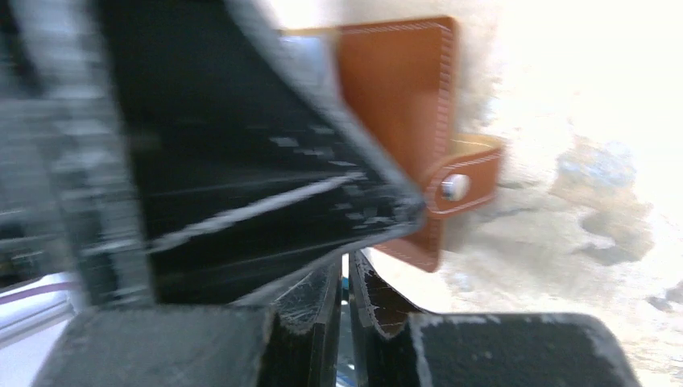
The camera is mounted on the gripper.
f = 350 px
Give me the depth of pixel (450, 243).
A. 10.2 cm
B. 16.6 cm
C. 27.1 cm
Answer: B
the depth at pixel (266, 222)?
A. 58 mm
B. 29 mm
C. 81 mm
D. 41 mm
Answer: C
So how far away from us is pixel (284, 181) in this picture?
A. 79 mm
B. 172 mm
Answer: A
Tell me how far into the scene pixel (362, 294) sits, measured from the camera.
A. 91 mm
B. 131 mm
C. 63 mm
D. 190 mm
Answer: A
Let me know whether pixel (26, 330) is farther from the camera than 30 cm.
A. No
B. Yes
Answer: B
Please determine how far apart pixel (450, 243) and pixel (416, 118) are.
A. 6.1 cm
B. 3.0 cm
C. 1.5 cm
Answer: A
